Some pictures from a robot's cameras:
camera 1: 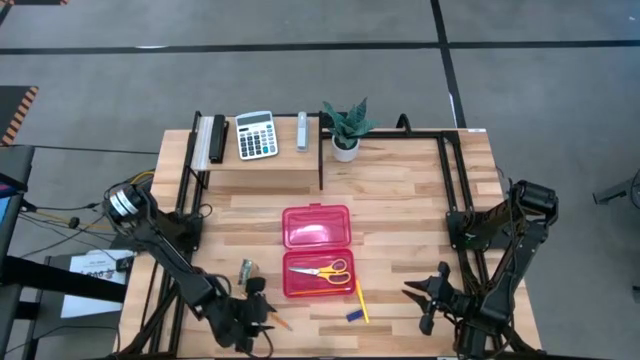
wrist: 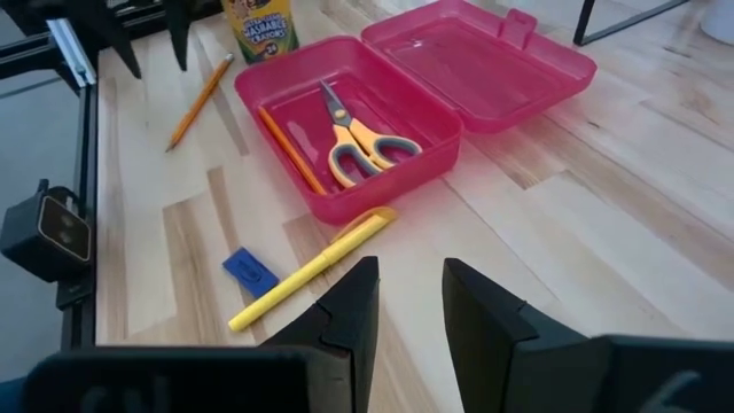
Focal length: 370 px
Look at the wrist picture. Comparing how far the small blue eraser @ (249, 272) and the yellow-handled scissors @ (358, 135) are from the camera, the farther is the yellow-handled scissors.
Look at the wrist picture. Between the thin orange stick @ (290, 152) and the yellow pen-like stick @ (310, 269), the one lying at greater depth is the thin orange stick.
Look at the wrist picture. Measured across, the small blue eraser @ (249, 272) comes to 2.1 centimeters.
